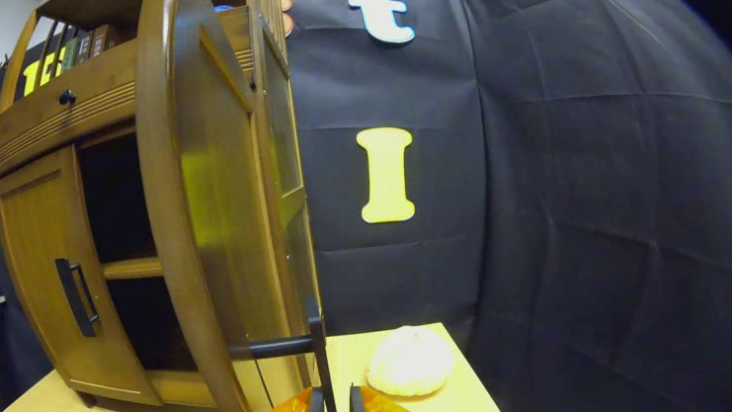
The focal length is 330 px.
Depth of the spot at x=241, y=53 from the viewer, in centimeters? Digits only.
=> 32
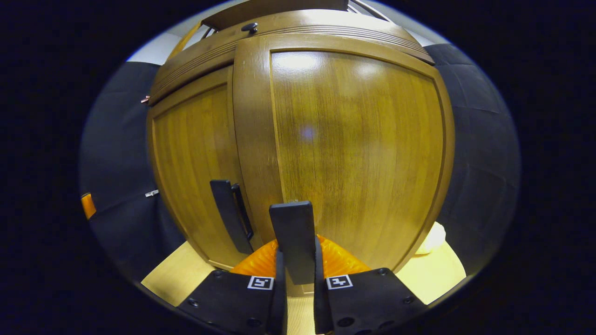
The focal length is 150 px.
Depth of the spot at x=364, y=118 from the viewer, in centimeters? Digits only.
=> 10
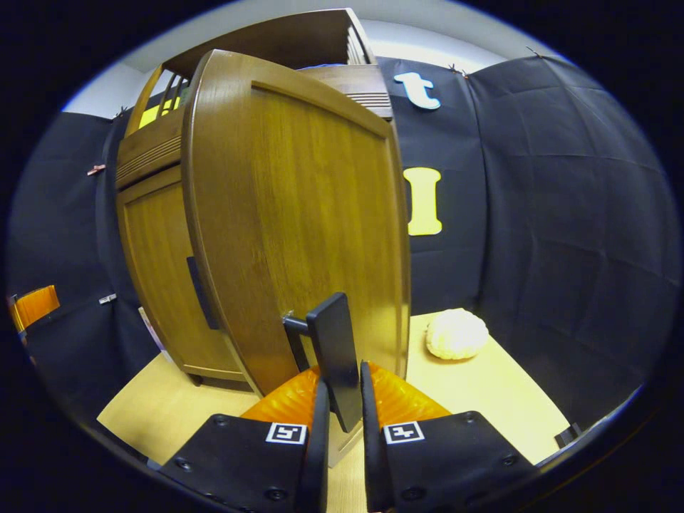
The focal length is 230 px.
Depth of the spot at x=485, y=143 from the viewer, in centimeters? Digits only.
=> 75
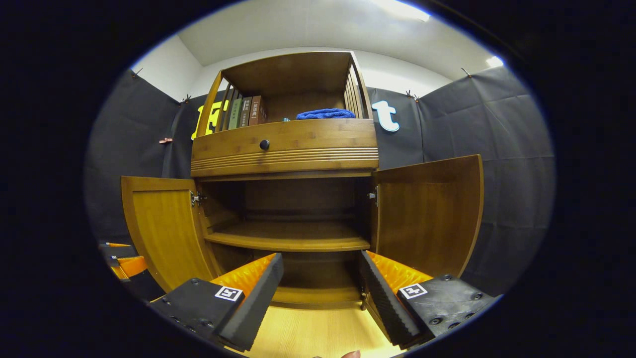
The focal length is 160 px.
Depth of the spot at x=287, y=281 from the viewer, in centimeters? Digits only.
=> 58
